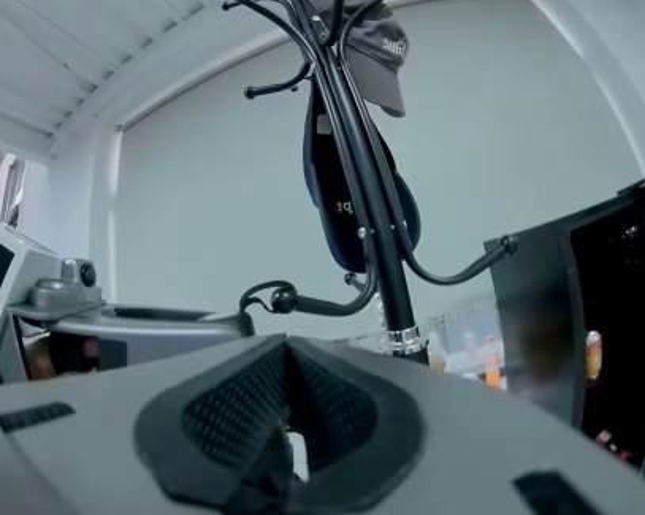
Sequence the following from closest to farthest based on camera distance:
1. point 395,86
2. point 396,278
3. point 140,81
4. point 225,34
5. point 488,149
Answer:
point 396,278 < point 395,86 < point 488,149 < point 225,34 < point 140,81

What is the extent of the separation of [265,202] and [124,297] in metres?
1.23

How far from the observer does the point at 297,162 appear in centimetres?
111.1

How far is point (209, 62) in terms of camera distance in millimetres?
1168

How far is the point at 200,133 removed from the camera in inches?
48.72

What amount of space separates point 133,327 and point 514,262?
772mm

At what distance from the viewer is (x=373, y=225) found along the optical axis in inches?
9.87

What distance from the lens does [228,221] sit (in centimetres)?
117.9

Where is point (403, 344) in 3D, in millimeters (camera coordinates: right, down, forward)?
(83, 90, 241)

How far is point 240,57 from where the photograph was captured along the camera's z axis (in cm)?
116.8

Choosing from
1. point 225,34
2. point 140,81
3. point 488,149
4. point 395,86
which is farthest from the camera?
point 140,81

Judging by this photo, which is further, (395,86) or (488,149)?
(488,149)

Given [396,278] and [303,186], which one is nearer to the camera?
[396,278]

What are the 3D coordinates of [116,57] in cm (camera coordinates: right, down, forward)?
(-152.3, -144.8, 101.8)

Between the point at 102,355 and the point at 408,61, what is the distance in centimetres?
151.2

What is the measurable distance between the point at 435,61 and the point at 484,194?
749mm

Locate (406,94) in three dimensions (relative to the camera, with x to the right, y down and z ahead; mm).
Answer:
(435, -785, 997)

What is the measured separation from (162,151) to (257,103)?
75.2 centimetres

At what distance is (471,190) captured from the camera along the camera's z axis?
942 mm

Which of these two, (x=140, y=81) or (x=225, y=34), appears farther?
(x=140, y=81)

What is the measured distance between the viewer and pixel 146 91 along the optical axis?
1.23 metres

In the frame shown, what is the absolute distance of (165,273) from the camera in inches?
49.76

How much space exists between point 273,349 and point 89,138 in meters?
2.37
